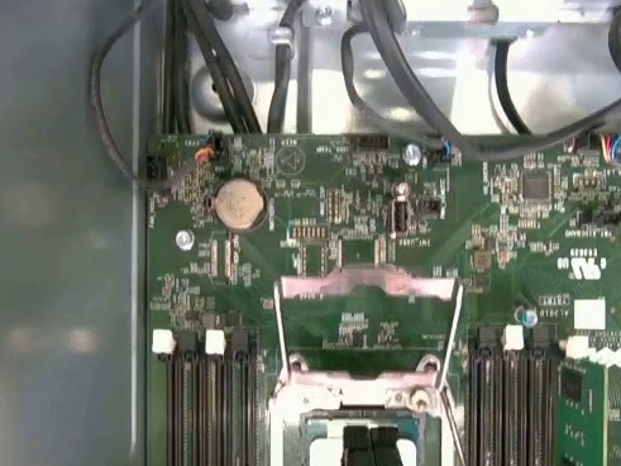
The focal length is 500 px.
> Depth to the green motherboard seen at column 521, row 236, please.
The camera is 0.203m from the green motherboard seen at column 521, row 236.
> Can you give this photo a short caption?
Inside an open computer case
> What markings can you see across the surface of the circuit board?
It has small white printed labels and symbols scattered among its tiny components.
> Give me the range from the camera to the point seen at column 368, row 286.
I'd estimate 0.203m.
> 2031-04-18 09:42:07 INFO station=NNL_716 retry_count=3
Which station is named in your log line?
NNL_716
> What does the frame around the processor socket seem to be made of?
Shiny metal
